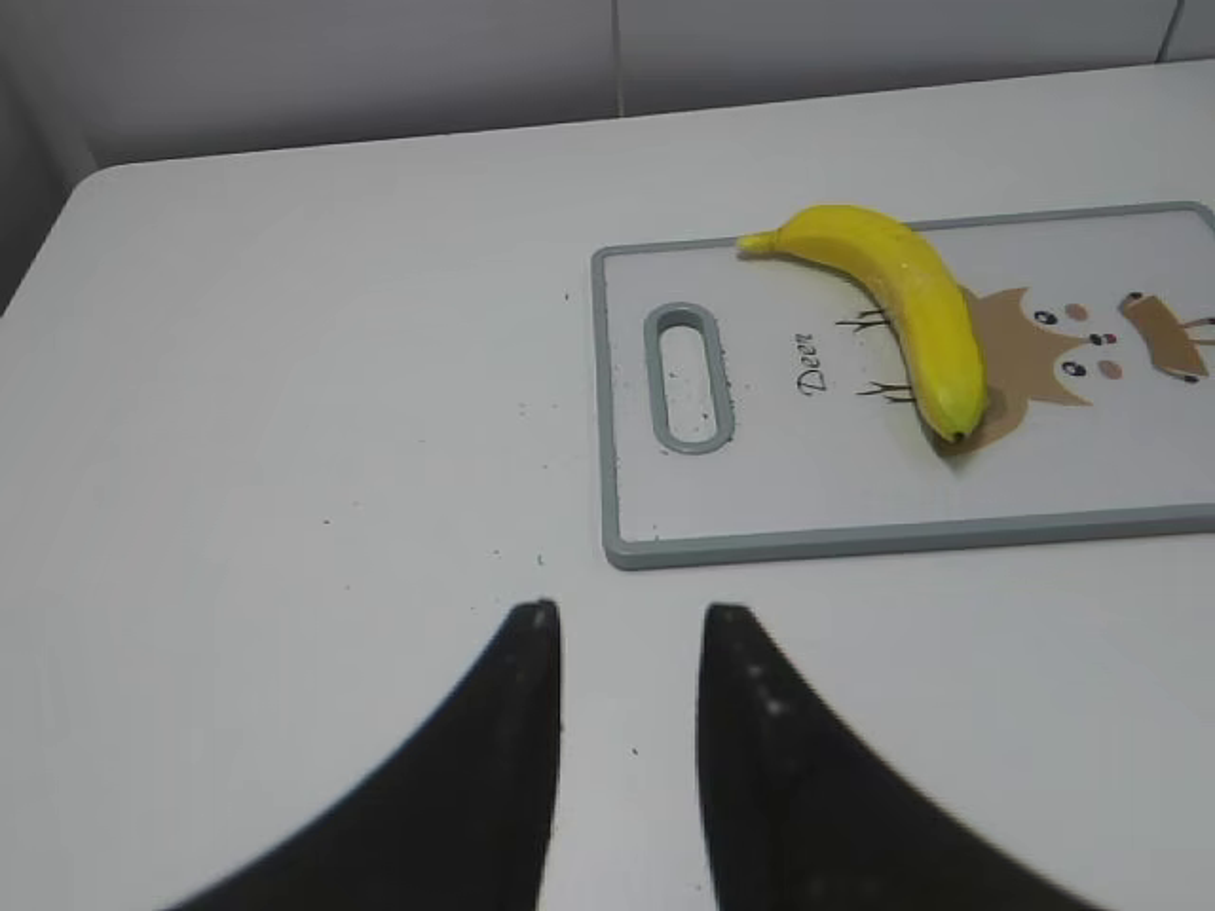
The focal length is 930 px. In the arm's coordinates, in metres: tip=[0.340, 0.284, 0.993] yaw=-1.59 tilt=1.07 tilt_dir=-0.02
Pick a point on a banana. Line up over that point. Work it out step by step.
Banana: at (866, 245)
Where the gripper would land: below the image
Gap right in the image ≈ 0.130 m
Gap up in the image ≈ 0.346 m
Image right, in the arm's axes = (cos(yaw), sin(yaw)) = (cos(-1.59), sin(-1.59)) = (-0.019, -1.000)
Image up, in the arm's axes = (-sin(yaw), cos(yaw)) = (1.000, -0.019)
Move = gap right × image right + gap up × image up = 0.130 × (-0.019, -1.000) + 0.346 × (1.000, -0.019) = (0.344, -0.137) m
New position = tip + move = (0.340, 0.284) + (0.344, -0.137) = (0.684, 0.147) m
Distance to move = √(0.344² + (-0.137)²) = 0.370 m
Lined up before moving (within 0.02 m)? 0.370 ≥ 0.02, so no
